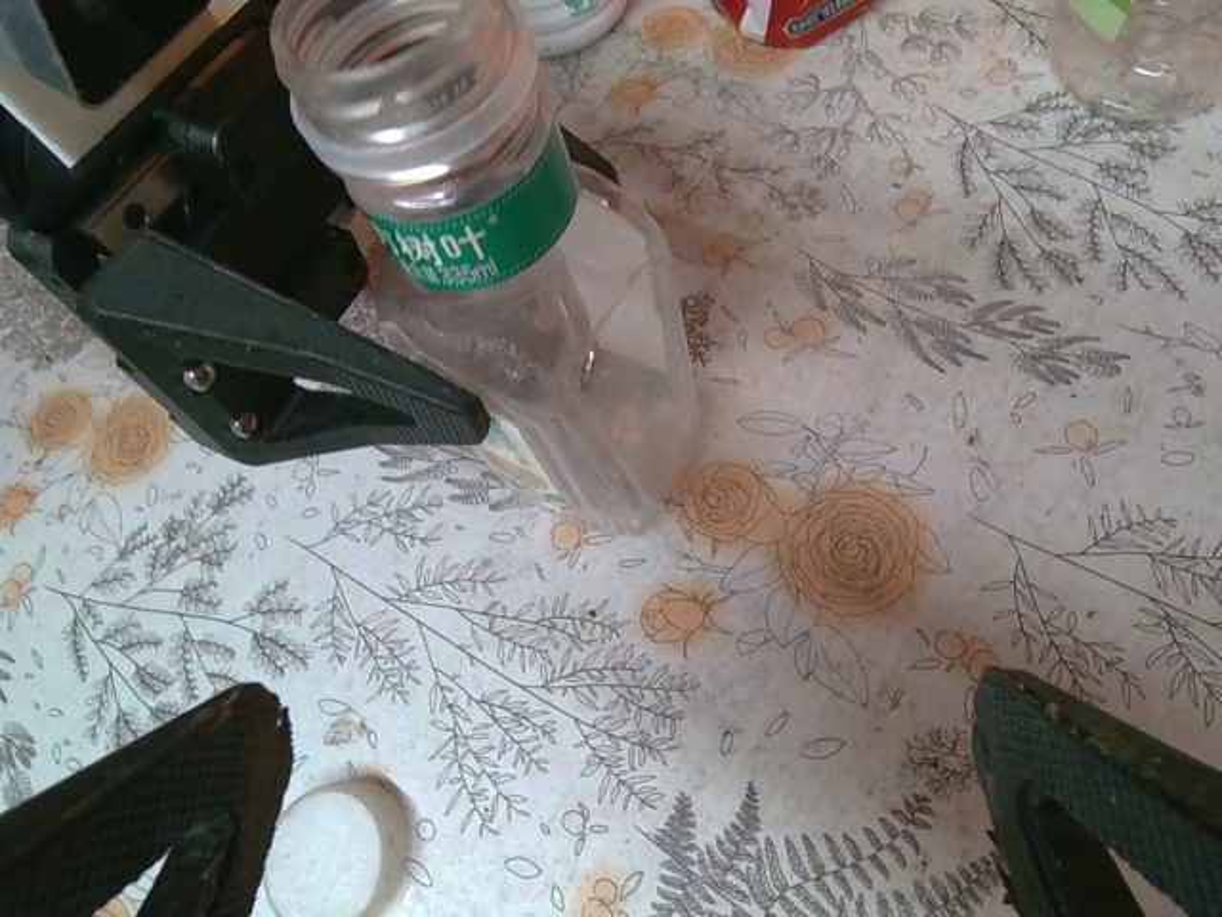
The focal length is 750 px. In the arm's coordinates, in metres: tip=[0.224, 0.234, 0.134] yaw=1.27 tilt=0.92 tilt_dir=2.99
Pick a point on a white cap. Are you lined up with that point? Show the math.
White cap: pixel (337, 841)
Spot straight below the gripper: (716, 764)
Error right in the image ≈ -0.110 m
Error up in the image ≈ -0.020 m
Image right, in the arm's axes = (cos(yaw), sin(yaw)) = (cos(1.27), sin(1.27)) = (0.296, 0.955)
Image up, in the arm's axes = (-sin(yaw), cos(yaw)) = (-0.955, 0.296)
Move = error right * image right + error up * image up = -0.110 * (0.296, 0.955) + (-0.020) * (-0.955, 0.296) = (-0.013, -0.111) m
Goal = tip + move = (0.224, 0.234) + (-0.013, -0.111) = (0.211, 0.123) m
Length of the move = sqrt((-0.013)^2 + (-0.111)^2) = 0.112 m
Lined up (within 0.02 m)? 0.112 >= 0.02, so no
